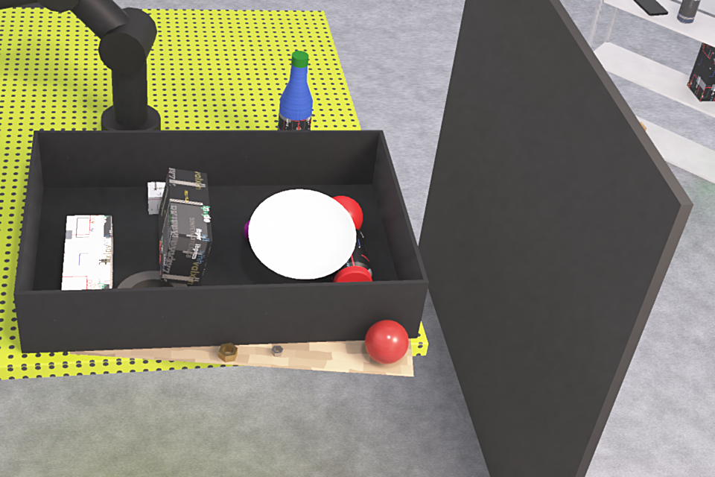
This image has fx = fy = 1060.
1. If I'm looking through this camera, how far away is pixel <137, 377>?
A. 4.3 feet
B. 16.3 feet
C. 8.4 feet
C.
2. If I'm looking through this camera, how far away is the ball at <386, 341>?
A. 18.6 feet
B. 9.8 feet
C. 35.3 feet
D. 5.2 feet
D.
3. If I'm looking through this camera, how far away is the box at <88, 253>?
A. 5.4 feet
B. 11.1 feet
A.
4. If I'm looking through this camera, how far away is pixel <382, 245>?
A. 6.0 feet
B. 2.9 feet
A.
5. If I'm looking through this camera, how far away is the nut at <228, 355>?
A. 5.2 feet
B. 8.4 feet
A.
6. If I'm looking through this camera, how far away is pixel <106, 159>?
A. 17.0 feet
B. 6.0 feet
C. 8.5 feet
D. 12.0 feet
B.
